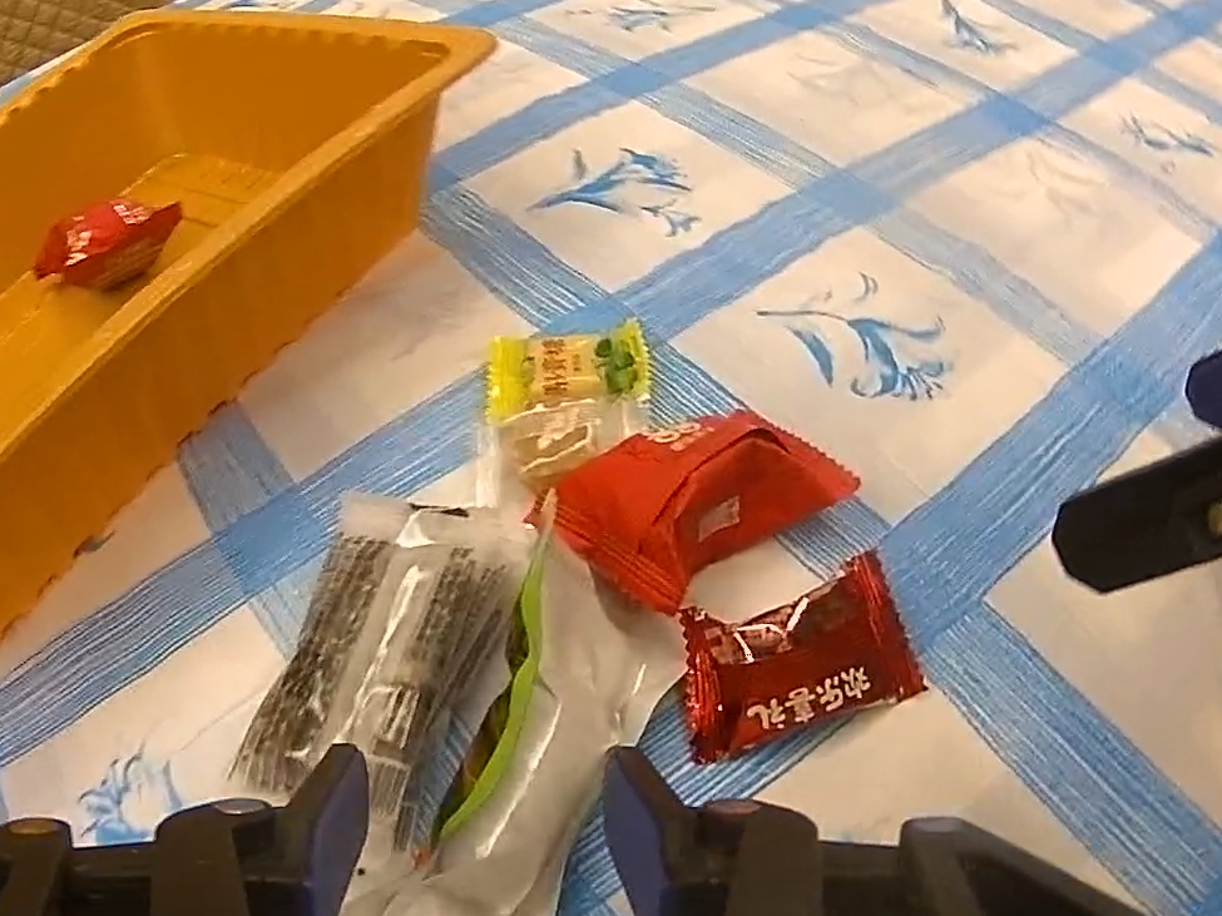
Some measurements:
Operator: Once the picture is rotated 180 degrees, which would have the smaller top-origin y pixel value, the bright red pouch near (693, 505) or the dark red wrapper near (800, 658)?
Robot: The dark red wrapper.
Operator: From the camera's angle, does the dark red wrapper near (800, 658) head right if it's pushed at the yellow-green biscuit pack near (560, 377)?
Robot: No.
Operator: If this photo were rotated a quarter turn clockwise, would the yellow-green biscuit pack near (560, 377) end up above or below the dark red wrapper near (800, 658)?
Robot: Above.
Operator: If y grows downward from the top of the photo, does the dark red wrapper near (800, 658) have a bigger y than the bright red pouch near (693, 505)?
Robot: Yes.
